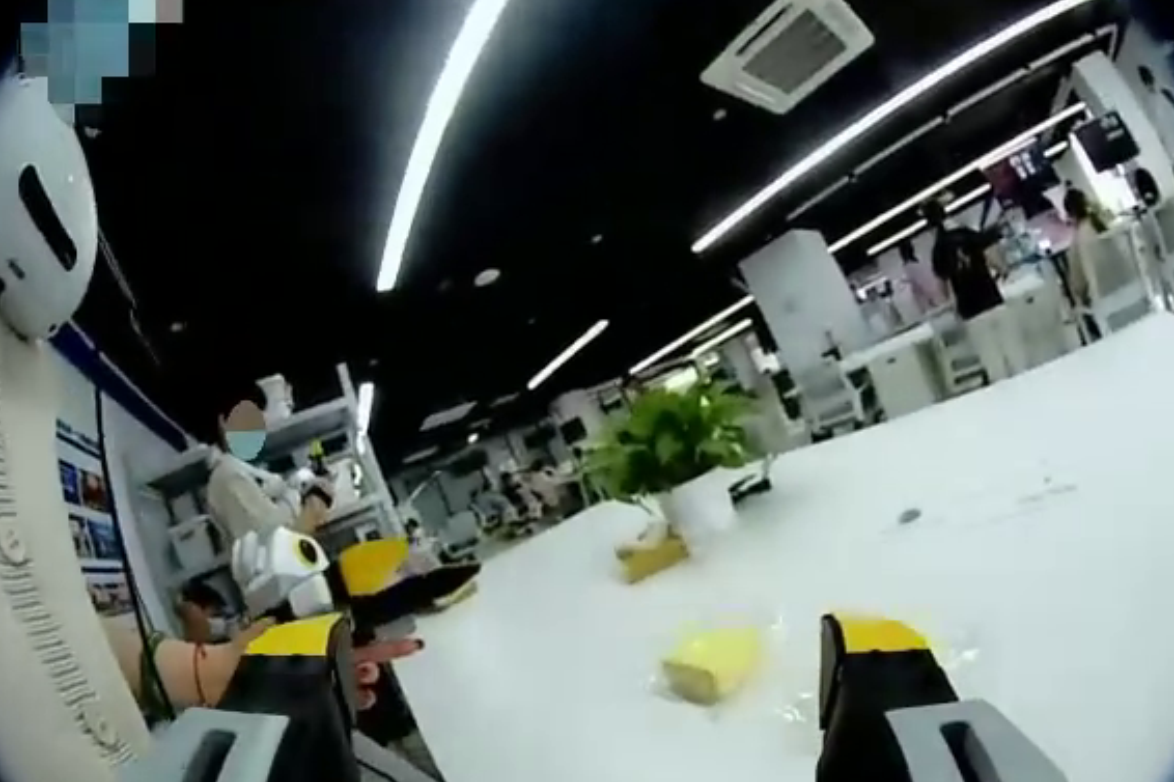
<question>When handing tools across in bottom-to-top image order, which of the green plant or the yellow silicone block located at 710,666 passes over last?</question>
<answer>The green plant.</answer>
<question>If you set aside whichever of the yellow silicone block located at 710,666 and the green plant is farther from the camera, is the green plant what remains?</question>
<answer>No.</answer>
